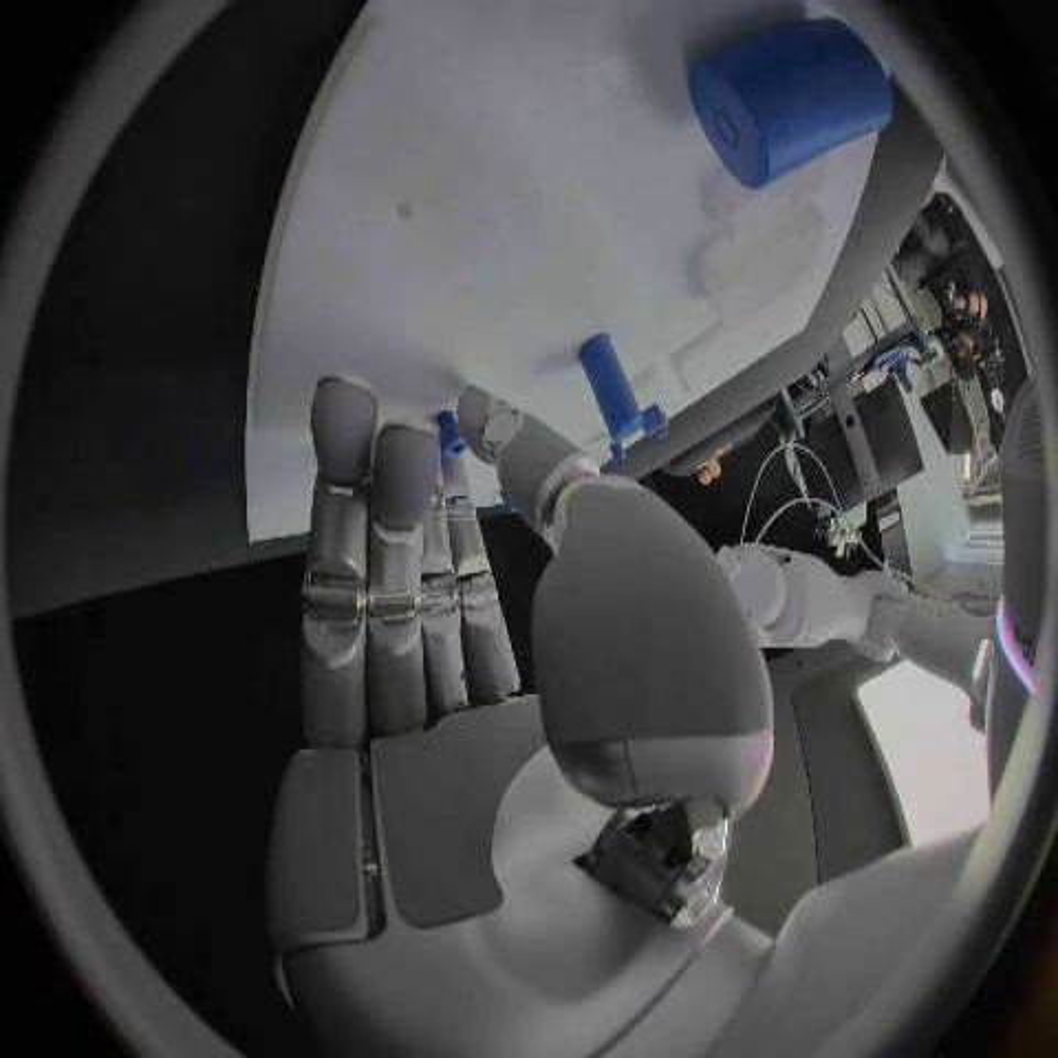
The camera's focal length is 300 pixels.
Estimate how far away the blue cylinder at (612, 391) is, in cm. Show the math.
True size ≈ 3.9 cm
Endpoints: (592, 339), (629, 433)
Size in the image = √((629 − 592)² + (433 − 339)²) = 101 px
Distance = focal length × true size ÷ size in the image = 300 × 3.9 ÷ 101 = 11.6 cm
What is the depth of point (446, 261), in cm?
6.9
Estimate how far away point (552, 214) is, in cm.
6.9
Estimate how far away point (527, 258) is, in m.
0.081
